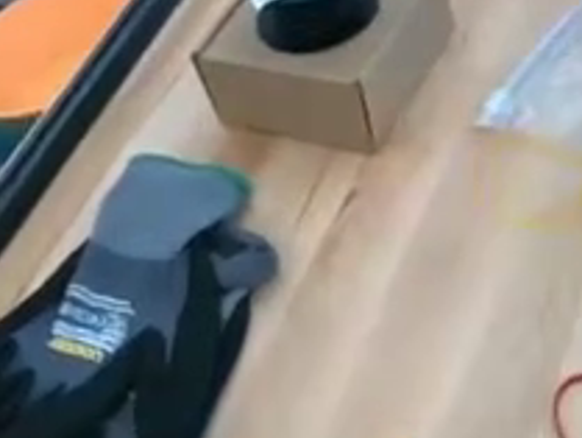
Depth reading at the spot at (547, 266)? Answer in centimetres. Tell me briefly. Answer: Its depth is about 42.8 cm.
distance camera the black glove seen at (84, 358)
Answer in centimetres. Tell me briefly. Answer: About 43.7 cm.
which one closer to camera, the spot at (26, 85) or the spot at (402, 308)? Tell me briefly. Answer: The nearer one is the spot at (402, 308).
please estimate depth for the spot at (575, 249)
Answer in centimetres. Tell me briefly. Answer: 43.0 cm.
